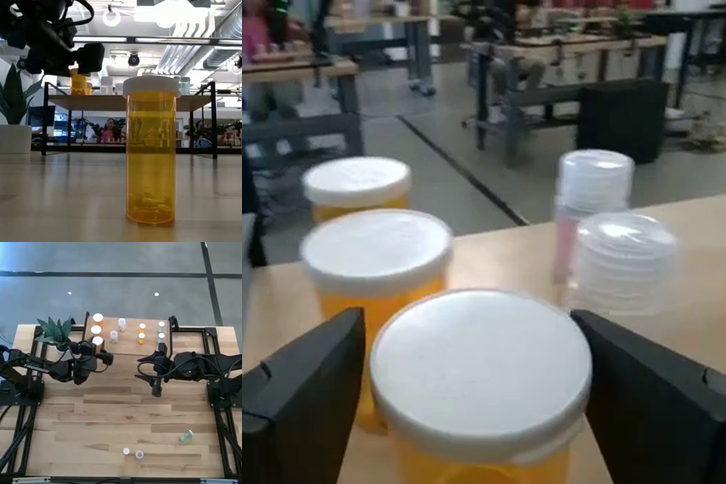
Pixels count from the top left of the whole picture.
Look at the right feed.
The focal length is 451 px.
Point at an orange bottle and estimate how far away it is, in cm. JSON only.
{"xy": [477, 395], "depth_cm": 8.2}
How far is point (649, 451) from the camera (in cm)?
7.6
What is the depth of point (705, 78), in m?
4.871
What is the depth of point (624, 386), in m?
0.083
